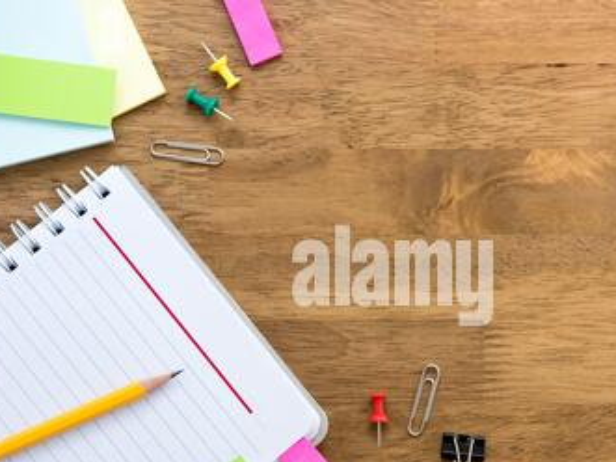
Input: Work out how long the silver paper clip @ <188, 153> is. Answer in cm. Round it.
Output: About 3 cm.
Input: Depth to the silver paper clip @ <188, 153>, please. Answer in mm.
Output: The camera is 636 mm from the silver paper clip @ <188, 153>.
